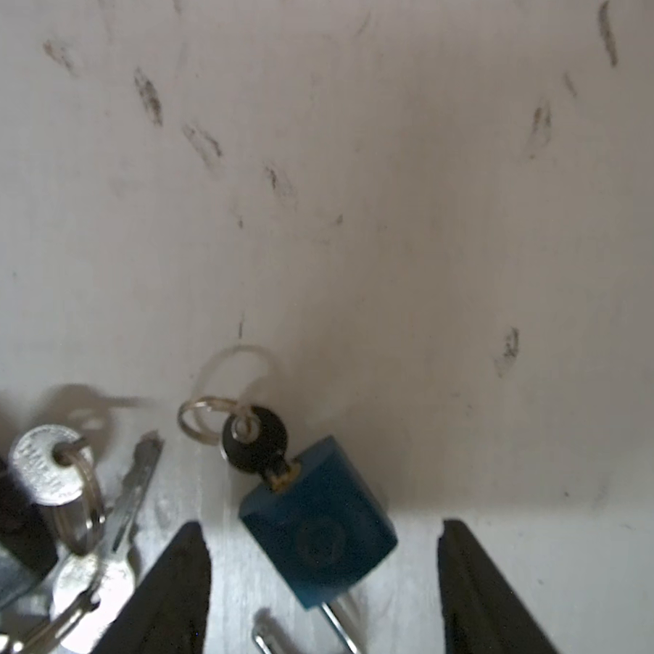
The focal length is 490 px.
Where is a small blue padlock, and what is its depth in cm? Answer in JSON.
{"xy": [315, 520], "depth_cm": 9.9}
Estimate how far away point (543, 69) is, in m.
0.106
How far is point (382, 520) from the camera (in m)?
0.102
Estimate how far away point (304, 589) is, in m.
0.101
